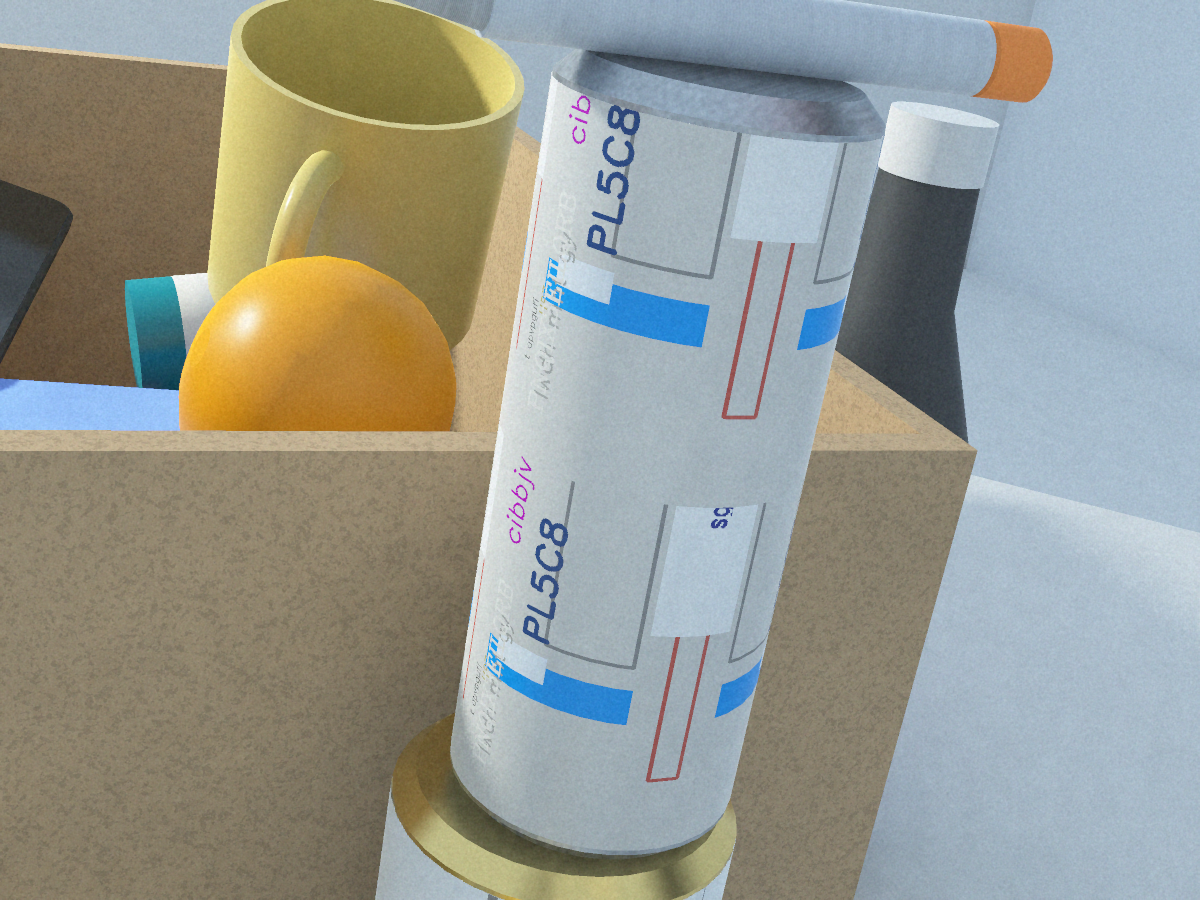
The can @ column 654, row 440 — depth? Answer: 237 mm
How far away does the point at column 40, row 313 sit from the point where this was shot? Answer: 653 mm
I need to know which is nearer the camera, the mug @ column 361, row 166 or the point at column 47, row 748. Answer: The point at column 47, row 748
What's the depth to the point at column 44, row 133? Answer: 624 mm
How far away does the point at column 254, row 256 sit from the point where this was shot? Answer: 483 mm
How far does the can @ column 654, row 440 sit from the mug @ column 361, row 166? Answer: 244 mm
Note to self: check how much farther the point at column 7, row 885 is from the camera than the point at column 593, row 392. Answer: 70 mm
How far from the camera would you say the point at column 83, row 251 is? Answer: 649 mm
